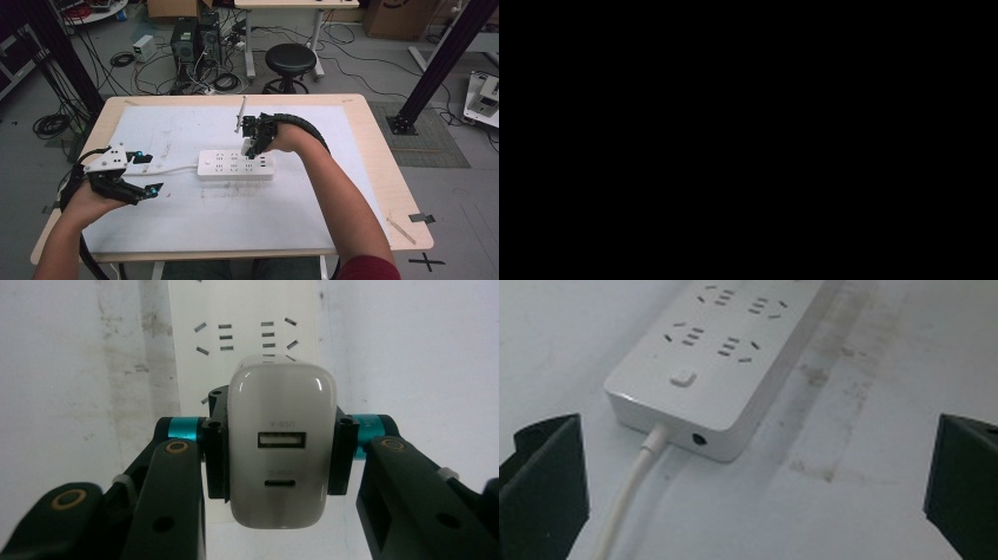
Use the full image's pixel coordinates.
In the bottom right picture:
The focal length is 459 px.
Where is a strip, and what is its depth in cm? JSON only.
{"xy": [739, 331], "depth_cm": 28.5}
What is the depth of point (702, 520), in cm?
24.0
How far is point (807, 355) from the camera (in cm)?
30.6
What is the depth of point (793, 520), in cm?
23.4
